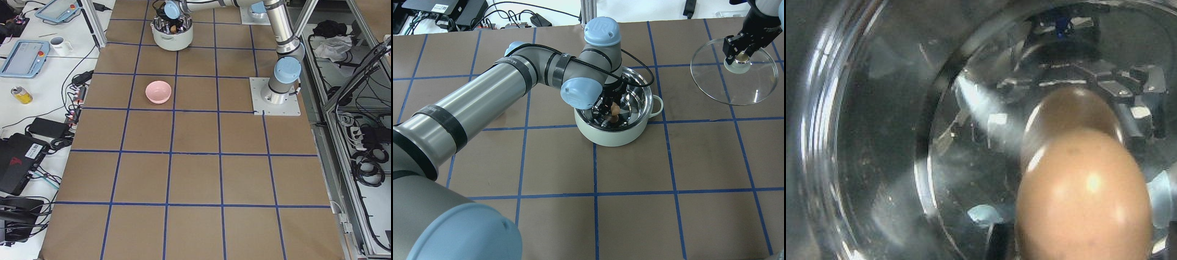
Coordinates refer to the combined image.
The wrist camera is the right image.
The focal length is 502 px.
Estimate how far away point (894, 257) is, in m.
0.182
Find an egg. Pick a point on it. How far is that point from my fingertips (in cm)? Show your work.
Where the fingertips would meet: pixel (1090, 251), depth ≈ 16.0 cm
Egg: pixel (1083, 215), depth ≈ 13.0 cm
Forward = object depth - fingertip depth = 13.0 - 16.0 = -3.0 cm
Right of the fingertips ≈ -0.4 cm
Down from the fingertips ≈ -2.0 cm
Distance = √(forward² + right² + down²) = √((-3.0)² + (-0.4)² + (-2.0)²) = 3.6 cm
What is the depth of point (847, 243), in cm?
17.4
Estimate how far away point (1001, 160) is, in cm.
19.3
